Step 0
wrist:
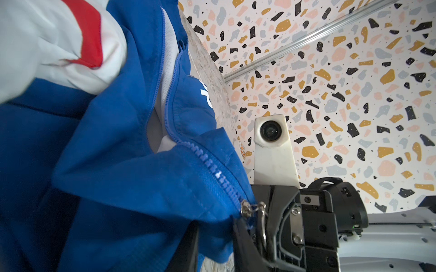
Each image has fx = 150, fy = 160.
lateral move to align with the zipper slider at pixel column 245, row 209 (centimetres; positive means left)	-1.9
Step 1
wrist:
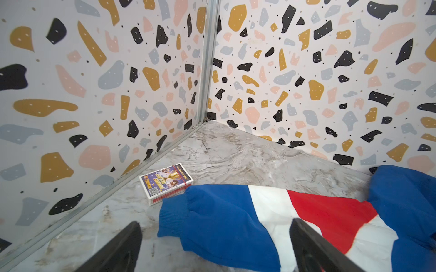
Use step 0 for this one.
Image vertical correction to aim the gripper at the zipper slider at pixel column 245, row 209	up
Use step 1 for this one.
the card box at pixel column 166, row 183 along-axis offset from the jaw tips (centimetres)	16.6
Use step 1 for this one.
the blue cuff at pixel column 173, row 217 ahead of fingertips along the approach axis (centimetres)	9.7
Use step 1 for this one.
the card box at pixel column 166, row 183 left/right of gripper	left
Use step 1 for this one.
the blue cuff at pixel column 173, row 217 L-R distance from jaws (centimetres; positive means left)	6.1
